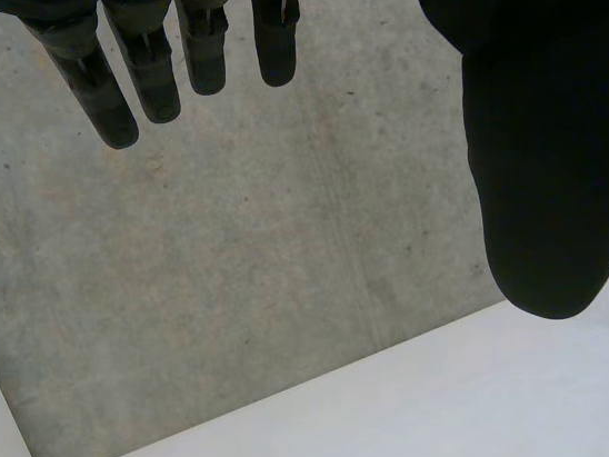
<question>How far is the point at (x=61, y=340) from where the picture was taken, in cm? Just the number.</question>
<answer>63.3</answer>
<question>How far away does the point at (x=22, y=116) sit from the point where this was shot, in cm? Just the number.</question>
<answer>60.5</answer>
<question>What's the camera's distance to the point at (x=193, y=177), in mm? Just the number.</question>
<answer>663</answer>
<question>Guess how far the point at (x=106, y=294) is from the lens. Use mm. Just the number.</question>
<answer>644</answer>
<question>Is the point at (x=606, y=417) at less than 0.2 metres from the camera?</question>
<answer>No</answer>
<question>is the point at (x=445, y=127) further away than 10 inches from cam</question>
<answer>Yes</answer>
